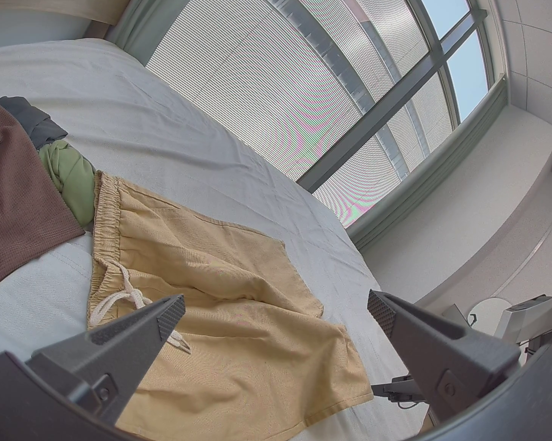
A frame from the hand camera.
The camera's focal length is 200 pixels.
### what's the gap in depth from the surface at 235,231 to the surface at 279,17
1. 6.3 in
2. 12.2 in
3. 3.2 in
2

### what's the gap in depth from the surface at 175,123 to the surface at 286,110
1. 22.5 in
2. 34.7 in
1

### what's the gap in depth from the surface at 181,339 to the surface at 448,222
1. 35.0 in
2. 53.5 in
2

### How far away does the surface at 290,185 sit from the point where this was shot?
1. 125.4 in
2. 46.4 in
3. 76.3 in
4. 206.1 in
2

